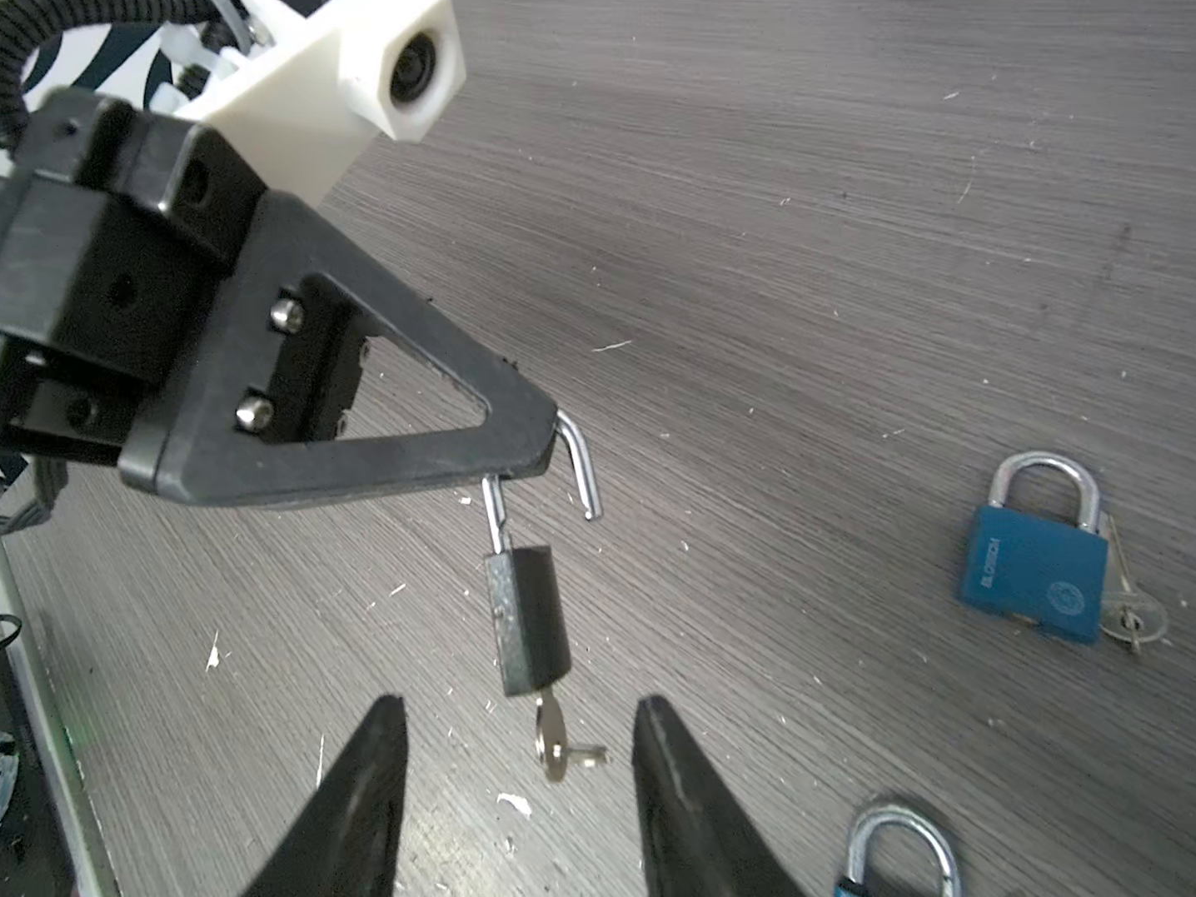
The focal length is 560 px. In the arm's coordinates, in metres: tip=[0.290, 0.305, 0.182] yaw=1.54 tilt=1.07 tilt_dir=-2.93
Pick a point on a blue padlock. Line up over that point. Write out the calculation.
Blue padlock: pixel (1038, 561)
Where the gripper would land: (680, 751)
Error right in the image ≈ 0.135 m
Error up in the image ≈ 0.051 m
Image right, in the arm's axes = (cos(yaw), sin(yaw)) = (cos(1.54), sin(1.54)) = (0.031, 1.000)
Image up, in the arm's axes = (-sin(yaw), cos(yaw)) = (-1.000, 0.031)
Move = error right × image right + error up × image up = 0.135 × (0.031, 1.000) + 0.051 × (-1.000, 0.031) = (-0.047, 0.137) m
Goal = tip + move = (0.290, 0.305) + (-0.047, 0.137) = (0.243, 0.442) m
Length of the move = √((-0.047)² + 0.137²) = 0.145 m
Lined up already (within 0.02 m)? 0.145 ≥ 0.02, so no
